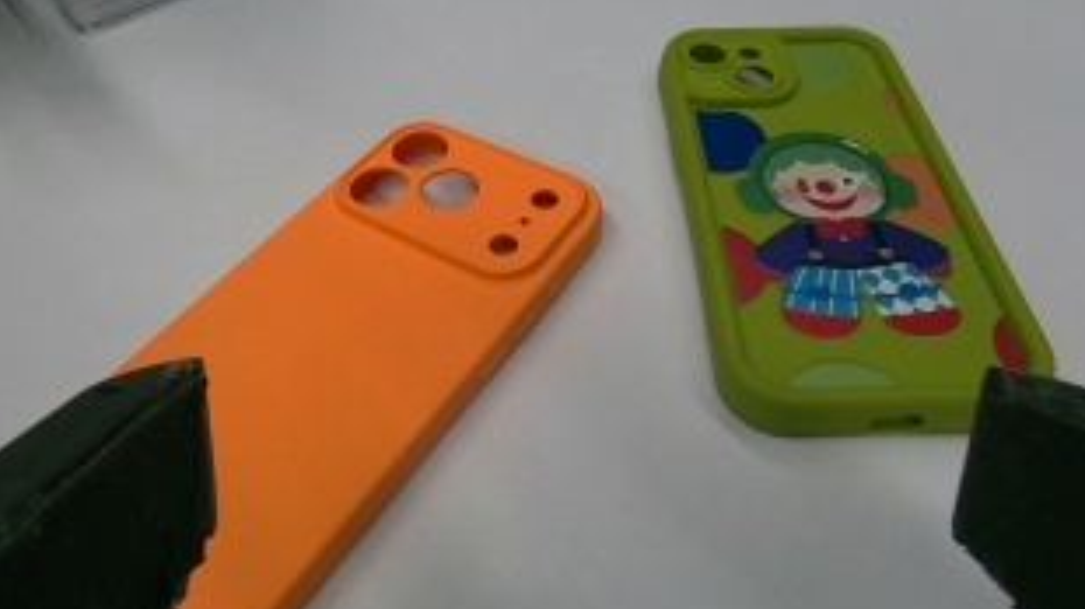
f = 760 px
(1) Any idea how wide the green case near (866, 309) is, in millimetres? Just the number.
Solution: 76
